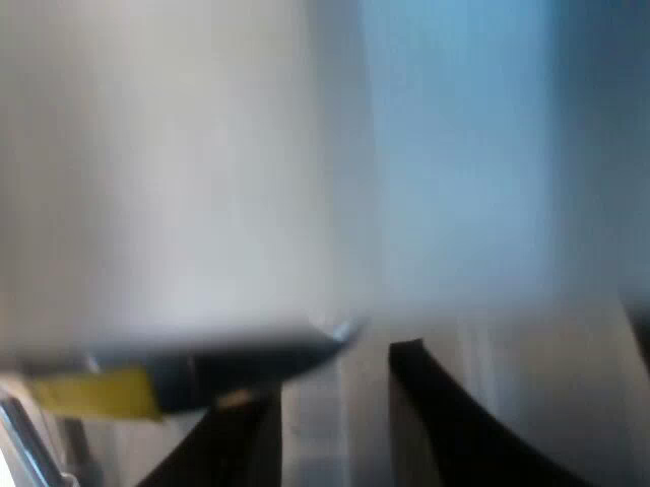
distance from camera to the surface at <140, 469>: 8.0 in
